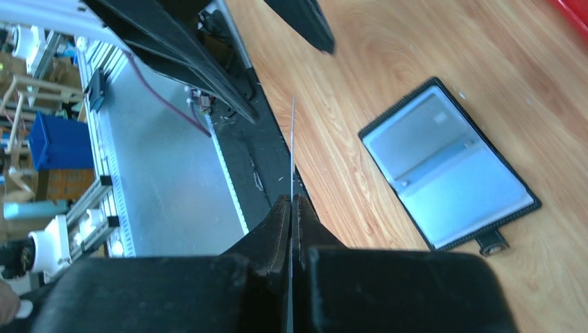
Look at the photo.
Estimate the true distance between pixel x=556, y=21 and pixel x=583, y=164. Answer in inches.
approx. 5.0 in
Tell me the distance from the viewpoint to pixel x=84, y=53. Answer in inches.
approx. 36.0 in
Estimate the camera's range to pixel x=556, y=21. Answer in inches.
approx. 10.1 in
